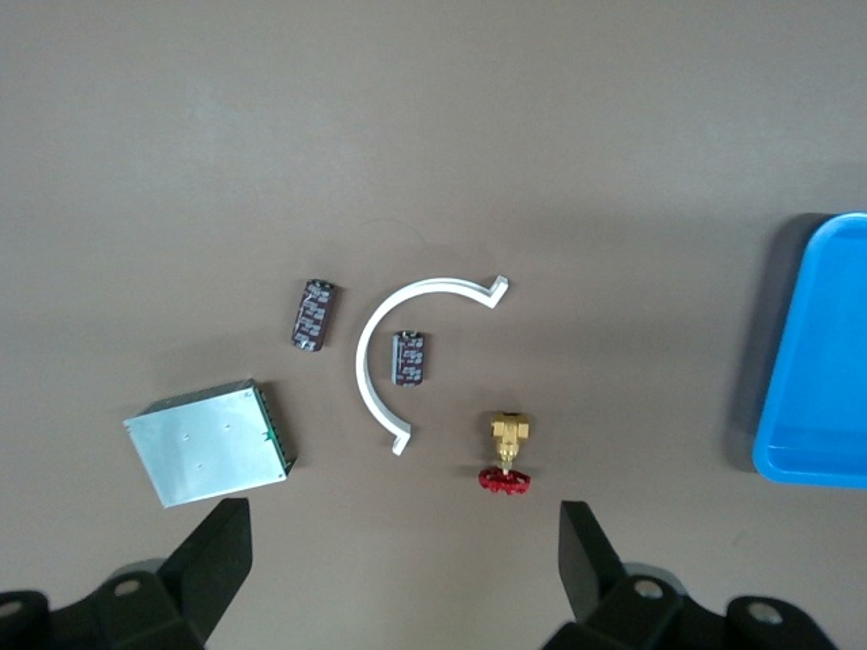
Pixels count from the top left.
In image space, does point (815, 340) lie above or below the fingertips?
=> Point (815, 340) appears above the fingertips in the photo.
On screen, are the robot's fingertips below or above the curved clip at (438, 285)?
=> The robot's fingertips appear below the curved clip at (438, 285) in the image.
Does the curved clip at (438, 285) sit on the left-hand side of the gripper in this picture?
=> no
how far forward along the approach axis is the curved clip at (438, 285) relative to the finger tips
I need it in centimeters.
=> 31.3 centimeters or so.
